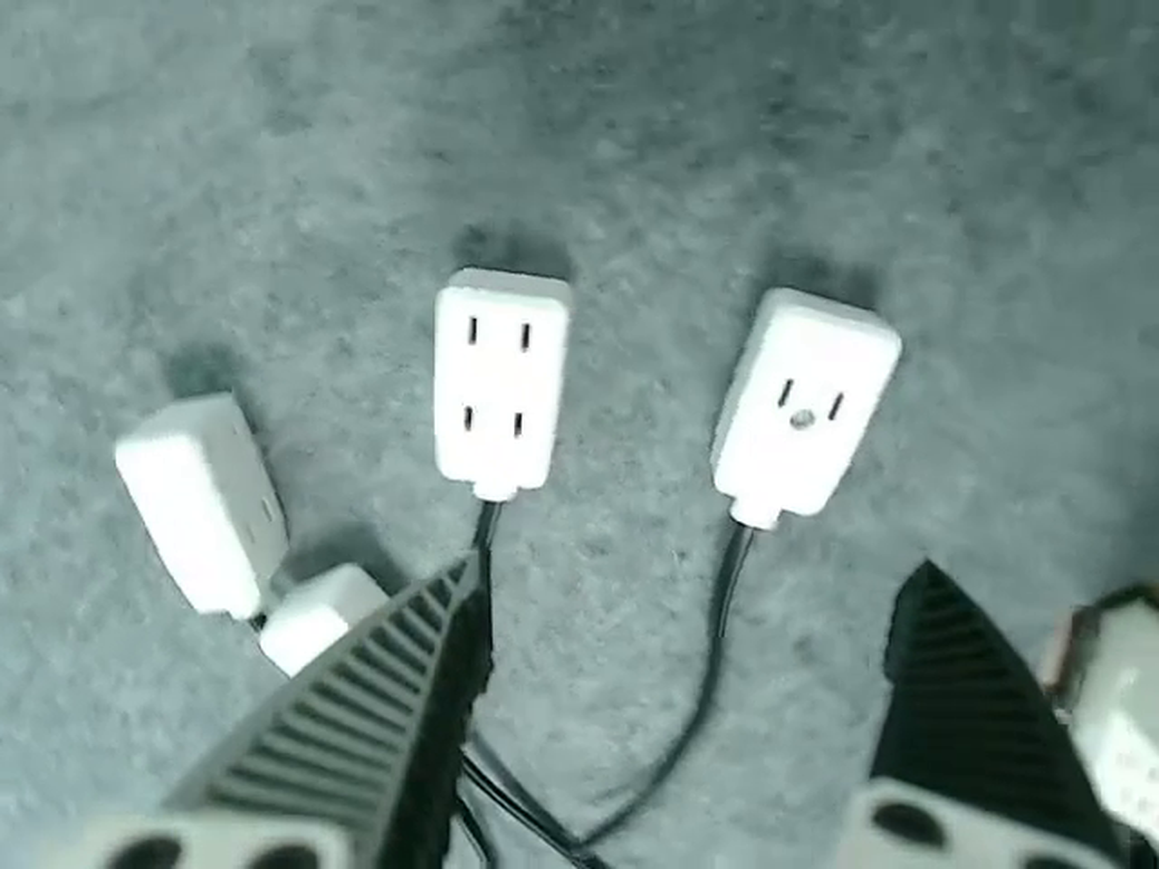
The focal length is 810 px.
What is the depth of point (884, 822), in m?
0.07
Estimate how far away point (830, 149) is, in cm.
18.7
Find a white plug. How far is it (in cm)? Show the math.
Pixel: (819, 361)
Edge pixels: (756, 528), (839, 304)
Size in the image = sqrt((839 - 756)^2 + (528 - 304)^2) = 239 px
Physical size ≈ 5.8 cm
Distance = focal length * physical size / size in the image = 810 * 5.8 / 239 = 19.7 cm
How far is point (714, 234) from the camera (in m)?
0.20
